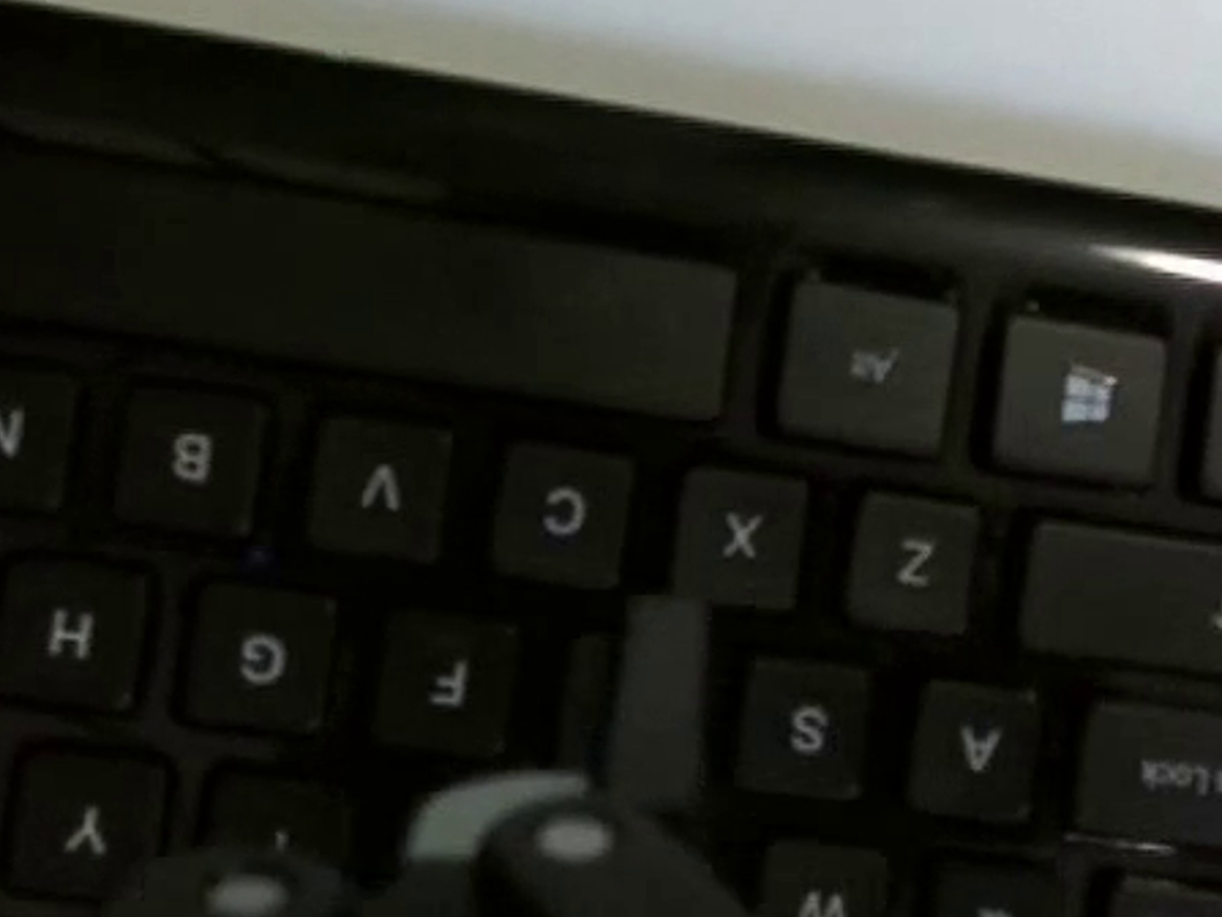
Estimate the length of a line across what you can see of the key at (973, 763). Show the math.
True span ~ 1.5 cm
Opposite edges: (966, 821), (983, 686)
Span in pixels = sqrt((983 - 966)**2 + (821 - 686)**2) = 136 px
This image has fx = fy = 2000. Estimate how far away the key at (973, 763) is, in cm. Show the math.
Depth = focal length * true span / span in pixels = 2000 * 1.5 / 136 = 22.1 cm
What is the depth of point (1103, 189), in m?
0.22
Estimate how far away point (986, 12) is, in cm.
23.1
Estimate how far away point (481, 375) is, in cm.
20.8
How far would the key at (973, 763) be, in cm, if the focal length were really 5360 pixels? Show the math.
Depth = focal length * true span / span in pixels = 5360 * 1.5 / 136 = 59.1 cm
